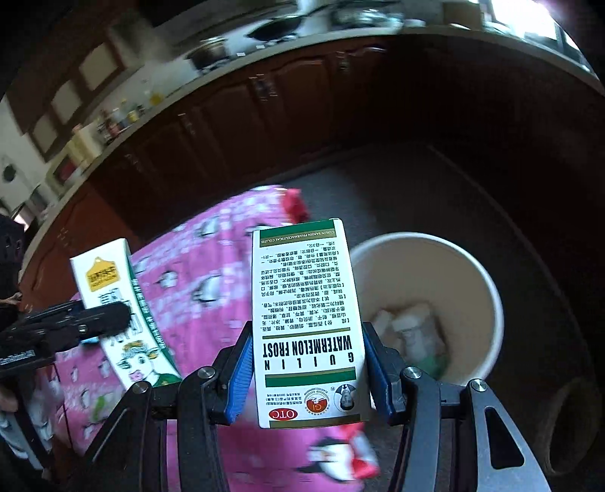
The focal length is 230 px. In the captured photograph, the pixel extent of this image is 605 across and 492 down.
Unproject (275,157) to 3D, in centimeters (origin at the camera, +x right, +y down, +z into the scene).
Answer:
(-16.2, -63.9, 122.1)

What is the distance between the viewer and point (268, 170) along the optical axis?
127.7 centimetres

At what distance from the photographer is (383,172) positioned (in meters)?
1.172

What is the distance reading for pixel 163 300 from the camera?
0.326 metres

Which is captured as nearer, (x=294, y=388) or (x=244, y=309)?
(x=294, y=388)

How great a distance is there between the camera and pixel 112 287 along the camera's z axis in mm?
117

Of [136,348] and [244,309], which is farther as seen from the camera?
[244,309]

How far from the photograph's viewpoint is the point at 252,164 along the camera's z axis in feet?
4.019

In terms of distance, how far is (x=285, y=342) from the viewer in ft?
0.331

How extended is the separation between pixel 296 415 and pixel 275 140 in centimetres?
131.1

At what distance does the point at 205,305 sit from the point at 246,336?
0.213 metres

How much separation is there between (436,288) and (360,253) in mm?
186

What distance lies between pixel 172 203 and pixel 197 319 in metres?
1.302

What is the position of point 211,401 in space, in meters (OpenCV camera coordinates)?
(-0.032, 0.045, 0.067)

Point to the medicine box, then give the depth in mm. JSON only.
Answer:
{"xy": [308, 322], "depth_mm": 104}

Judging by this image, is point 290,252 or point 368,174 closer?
point 290,252

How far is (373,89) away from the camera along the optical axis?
96.4cm

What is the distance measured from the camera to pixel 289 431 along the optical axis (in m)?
0.144
